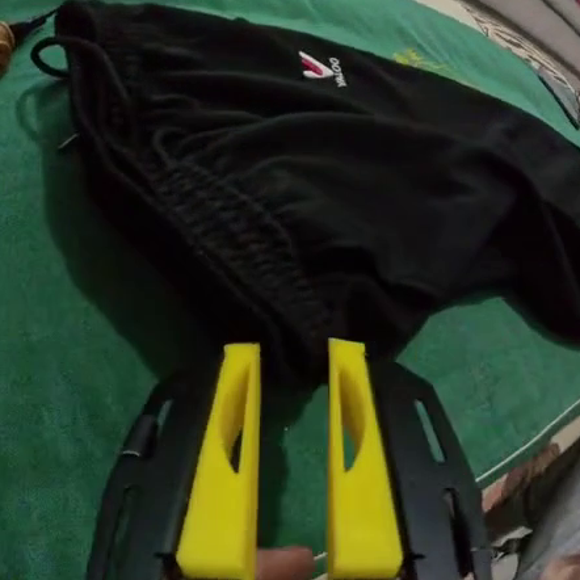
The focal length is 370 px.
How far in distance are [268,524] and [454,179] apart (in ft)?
1.129

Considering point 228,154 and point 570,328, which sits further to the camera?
point 570,328

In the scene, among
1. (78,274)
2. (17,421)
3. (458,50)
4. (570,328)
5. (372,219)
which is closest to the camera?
(17,421)

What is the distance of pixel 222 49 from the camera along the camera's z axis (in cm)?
35.6

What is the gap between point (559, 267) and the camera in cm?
38.7

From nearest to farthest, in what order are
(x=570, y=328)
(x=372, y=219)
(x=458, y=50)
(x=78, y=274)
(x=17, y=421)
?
(x=17, y=421), (x=78, y=274), (x=372, y=219), (x=570, y=328), (x=458, y=50)

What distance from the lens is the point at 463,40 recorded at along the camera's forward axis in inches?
26.94

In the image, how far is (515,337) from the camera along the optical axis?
383 millimetres

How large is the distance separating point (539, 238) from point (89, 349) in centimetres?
46.4

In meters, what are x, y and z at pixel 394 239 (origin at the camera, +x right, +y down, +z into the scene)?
(0.089, -0.045, 0.310)

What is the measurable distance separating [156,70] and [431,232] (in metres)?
0.298

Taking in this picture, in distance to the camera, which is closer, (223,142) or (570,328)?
(223,142)

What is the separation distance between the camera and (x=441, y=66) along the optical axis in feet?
1.914

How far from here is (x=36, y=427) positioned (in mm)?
192

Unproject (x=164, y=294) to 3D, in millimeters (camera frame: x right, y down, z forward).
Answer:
(-90, 2, 257)

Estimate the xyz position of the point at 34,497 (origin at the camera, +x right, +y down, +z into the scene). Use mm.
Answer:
(-162, 122, 173)

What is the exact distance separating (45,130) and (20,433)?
0.253 metres

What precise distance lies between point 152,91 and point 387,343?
0.302 m

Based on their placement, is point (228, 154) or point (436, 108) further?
point (436, 108)

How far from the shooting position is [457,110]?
0.519 metres

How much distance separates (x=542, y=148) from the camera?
0.620 m

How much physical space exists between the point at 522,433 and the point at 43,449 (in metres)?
0.448

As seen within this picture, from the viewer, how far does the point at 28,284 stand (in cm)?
22.5
